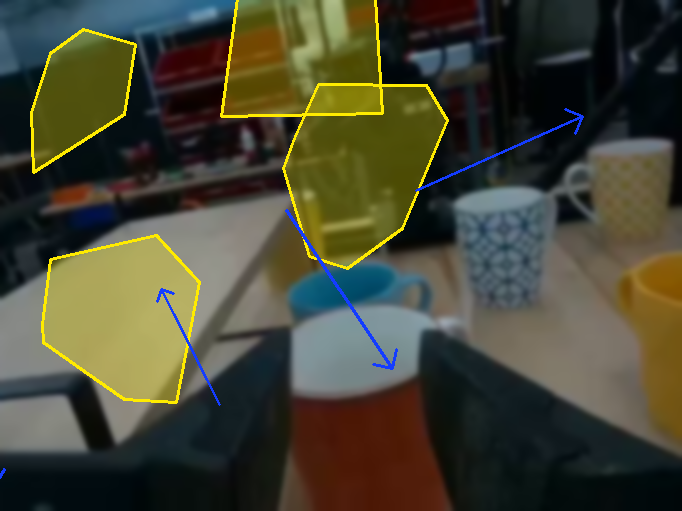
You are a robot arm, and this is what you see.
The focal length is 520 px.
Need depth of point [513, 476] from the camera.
6.8 centimetres

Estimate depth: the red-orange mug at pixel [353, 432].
22.5 centimetres

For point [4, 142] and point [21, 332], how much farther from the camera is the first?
373.4 centimetres

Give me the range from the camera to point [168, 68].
337.6 centimetres

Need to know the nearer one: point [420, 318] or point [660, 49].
point [420, 318]

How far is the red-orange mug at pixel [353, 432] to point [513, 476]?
16.5 centimetres

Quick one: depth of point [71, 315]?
30.2 centimetres

